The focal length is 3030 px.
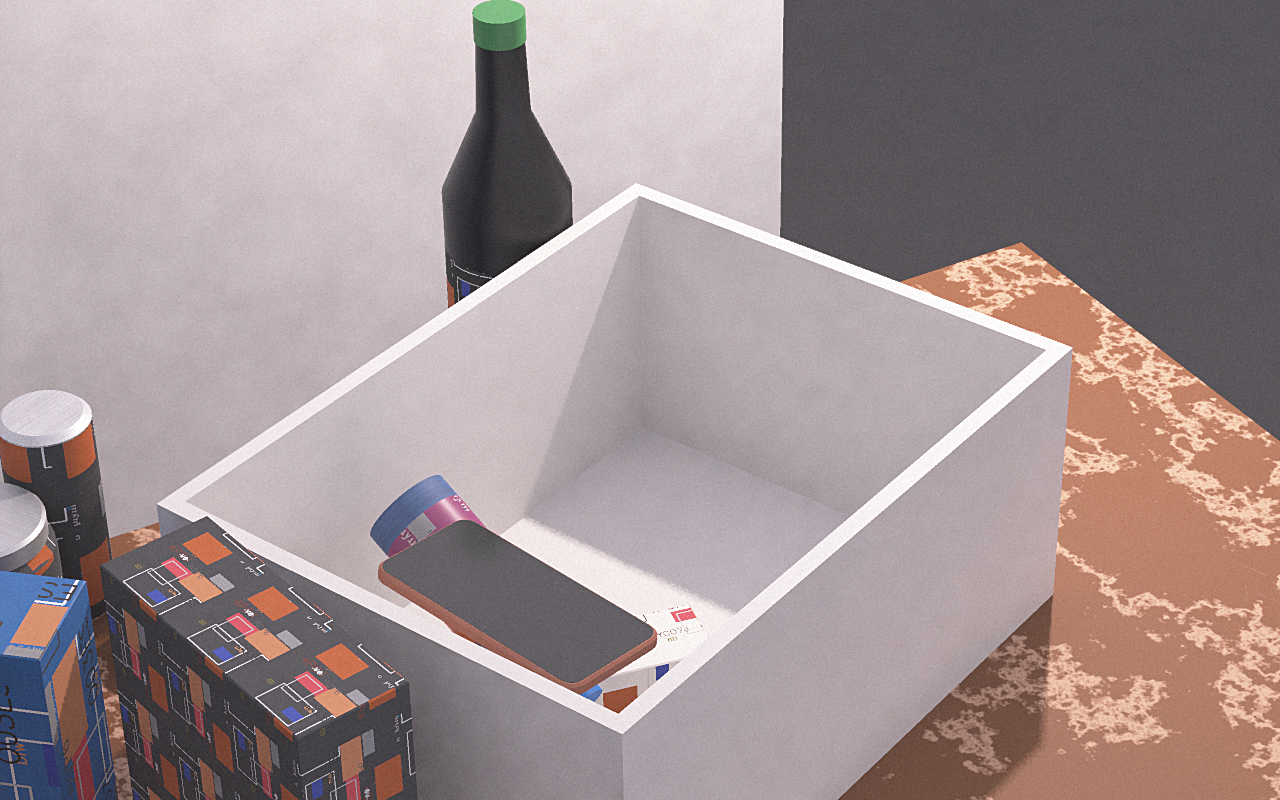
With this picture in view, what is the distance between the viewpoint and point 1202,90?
12.518ft

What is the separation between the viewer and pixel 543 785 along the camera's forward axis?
1447 millimetres

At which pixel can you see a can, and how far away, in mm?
(61, 479), 1672 mm

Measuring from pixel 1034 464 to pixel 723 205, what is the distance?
738mm

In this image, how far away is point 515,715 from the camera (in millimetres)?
1435

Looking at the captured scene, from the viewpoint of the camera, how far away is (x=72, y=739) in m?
1.530

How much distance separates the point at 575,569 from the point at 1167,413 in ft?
1.311

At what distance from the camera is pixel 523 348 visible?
174.7 centimetres

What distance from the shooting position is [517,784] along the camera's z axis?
1460 mm

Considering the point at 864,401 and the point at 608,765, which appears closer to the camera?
the point at 608,765

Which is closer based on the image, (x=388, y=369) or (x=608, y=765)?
(x=608, y=765)

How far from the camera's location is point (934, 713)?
1.660 m

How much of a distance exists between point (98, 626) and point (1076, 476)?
59.1 cm

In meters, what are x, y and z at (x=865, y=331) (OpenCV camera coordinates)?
(0.128, -0.039, 1.727)

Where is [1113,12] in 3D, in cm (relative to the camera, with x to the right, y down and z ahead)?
(62.4, -51.1, 399.5)

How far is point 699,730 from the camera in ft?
4.758

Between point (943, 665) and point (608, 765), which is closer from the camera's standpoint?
point (608, 765)

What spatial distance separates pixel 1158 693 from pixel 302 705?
54.6 centimetres
